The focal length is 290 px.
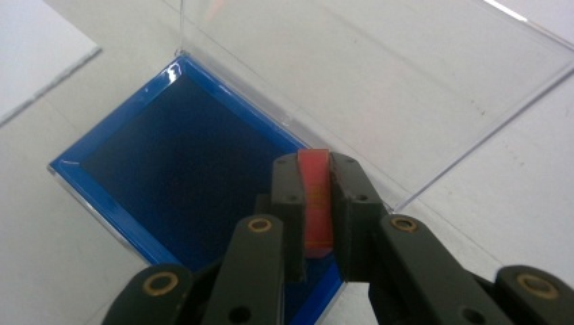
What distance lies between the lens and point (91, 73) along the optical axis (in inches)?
6.54

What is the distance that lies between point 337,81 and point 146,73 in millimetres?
110

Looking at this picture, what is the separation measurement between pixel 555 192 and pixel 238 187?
0.551 feet

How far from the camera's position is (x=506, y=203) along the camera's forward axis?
0.153 m

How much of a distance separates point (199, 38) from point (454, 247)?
182 mm

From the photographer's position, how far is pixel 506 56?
188 millimetres

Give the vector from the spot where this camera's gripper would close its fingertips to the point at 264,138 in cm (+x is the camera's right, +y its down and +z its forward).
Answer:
(-1.9, -2.0, 2.9)

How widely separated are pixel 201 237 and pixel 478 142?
6.14 inches

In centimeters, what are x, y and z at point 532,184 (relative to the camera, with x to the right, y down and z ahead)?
(13.4, 1.2, 15.8)

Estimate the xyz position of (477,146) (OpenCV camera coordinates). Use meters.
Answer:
(0.107, -0.009, 0.163)

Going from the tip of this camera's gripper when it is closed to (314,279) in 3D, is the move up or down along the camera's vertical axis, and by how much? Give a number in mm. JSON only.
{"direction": "down", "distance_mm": 40}

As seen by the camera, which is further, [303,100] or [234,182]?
[303,100]

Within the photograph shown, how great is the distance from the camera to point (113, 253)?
0.134 meters

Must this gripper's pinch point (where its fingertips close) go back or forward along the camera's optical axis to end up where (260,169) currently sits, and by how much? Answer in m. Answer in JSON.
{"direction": "forward", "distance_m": 0.023}

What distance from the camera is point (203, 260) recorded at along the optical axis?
0.121 metres

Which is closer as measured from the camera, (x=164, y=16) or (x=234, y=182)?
(x=234, y=182)

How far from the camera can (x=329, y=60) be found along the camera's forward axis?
0.178 meters

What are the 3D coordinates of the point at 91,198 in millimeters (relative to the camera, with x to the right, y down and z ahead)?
(-84, 15, 126)

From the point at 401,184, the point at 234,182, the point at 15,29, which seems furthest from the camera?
the point at 15,29

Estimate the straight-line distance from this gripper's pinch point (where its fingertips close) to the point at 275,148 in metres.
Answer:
0.034

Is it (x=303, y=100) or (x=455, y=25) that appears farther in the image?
(x=455, y=25)

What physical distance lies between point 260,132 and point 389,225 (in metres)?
0.085

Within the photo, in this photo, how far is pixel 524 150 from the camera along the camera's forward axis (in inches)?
6.47

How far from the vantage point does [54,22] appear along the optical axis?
6.95 inches

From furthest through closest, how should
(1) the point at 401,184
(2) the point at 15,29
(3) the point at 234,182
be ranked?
(2) the point at 15,29
(1) the point at 401,184
(3) the point at 234,182

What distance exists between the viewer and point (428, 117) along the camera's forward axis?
168mm

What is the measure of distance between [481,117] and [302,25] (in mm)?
121
